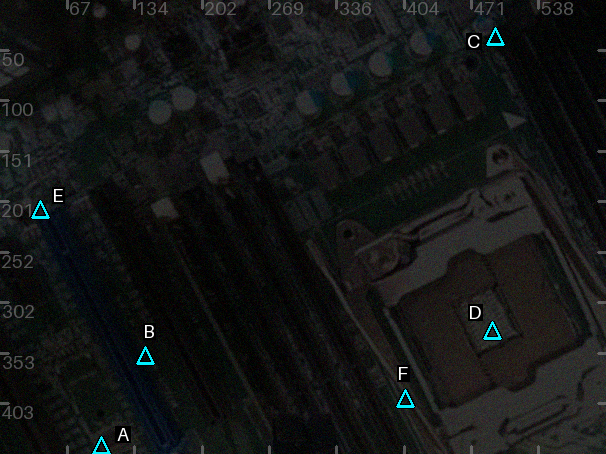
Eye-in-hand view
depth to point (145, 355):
212 millimetres
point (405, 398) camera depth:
207 millimetres
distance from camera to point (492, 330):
213 millimetres
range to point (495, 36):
211 millimetres
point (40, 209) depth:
212 millimetres
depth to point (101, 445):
212 millimetres
